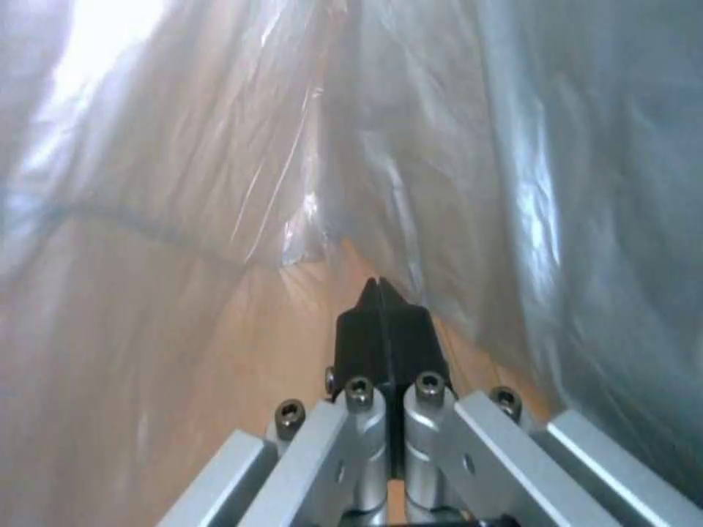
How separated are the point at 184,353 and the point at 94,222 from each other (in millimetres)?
121

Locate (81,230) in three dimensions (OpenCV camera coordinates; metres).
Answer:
(-0.243, -0.023, 0.317)

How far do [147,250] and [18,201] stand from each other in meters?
0.100

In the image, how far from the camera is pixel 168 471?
313mm

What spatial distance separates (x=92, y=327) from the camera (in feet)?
1.013

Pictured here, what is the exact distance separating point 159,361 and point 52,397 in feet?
0.257

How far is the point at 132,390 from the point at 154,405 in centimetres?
2.1

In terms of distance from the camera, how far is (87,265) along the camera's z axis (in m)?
0.315

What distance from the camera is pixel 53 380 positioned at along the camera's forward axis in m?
0.289

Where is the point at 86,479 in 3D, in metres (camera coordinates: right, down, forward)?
(-0.218, 0.131, 0.289)

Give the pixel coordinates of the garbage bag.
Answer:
(220, 161)

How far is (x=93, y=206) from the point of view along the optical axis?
0.325m

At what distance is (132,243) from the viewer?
33.6 cm

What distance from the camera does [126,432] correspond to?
309mm

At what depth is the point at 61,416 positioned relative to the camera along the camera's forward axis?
288mm
